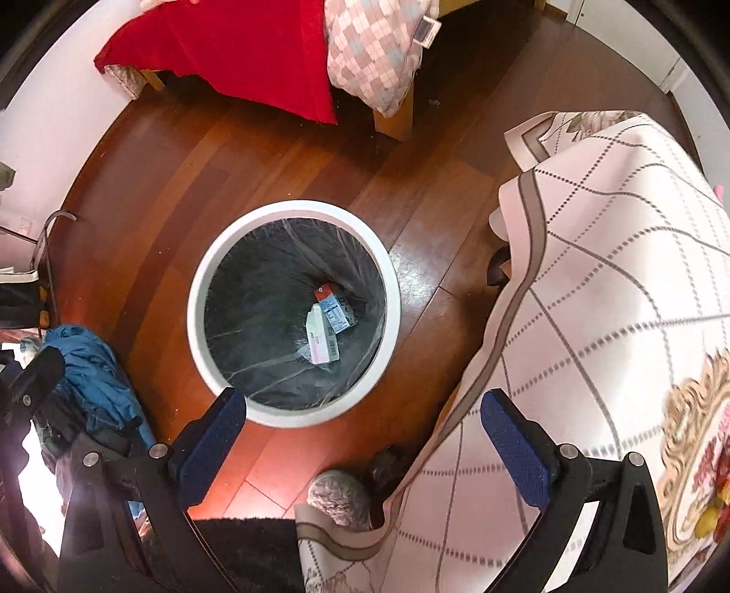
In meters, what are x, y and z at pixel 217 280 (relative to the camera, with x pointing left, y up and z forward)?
(0.180, 0.038, 0.317)

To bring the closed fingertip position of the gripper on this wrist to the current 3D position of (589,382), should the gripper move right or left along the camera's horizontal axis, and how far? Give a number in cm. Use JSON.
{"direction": "right", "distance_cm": 10.0}

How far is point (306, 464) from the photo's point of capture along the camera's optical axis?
1.645 ft

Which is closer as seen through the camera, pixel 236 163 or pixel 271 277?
pixel 271 277

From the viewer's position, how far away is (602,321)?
99 mm

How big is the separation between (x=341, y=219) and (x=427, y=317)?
290 millimetres

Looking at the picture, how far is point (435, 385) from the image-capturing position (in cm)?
49.0

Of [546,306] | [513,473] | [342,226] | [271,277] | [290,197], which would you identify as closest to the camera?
[513,473]

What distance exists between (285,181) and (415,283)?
373 millimetres

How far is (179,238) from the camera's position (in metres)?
0.607

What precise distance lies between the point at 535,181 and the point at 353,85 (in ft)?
1.145

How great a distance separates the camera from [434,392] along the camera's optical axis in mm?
489

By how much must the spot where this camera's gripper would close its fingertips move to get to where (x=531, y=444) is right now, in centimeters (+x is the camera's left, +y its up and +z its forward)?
(-5.0, -0.4, -6.1)

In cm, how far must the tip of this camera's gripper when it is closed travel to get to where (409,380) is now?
38.8

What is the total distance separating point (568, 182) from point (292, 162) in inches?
23.16

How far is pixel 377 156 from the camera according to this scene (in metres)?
0.558

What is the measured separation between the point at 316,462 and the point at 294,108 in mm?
758

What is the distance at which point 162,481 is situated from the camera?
4.9 centimetres

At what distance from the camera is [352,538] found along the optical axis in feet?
0.797

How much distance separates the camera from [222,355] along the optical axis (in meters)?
0.317

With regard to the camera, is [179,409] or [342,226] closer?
[342,226]

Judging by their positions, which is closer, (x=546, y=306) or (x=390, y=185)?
(x=546, y=306)

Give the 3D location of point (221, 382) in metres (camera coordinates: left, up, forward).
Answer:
(0.161, -0.081, 0.285)

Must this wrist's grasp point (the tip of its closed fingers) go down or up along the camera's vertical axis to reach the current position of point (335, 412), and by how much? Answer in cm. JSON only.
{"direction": "down", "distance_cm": 5.6}

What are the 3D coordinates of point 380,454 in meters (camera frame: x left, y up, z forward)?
(-0.032, -0.264, 0.475)

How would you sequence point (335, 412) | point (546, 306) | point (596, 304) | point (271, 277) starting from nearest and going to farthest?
point (596, 304) < point (546, 306) < point (335, 412) < point (271, 277)

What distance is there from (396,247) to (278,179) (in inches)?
12.67
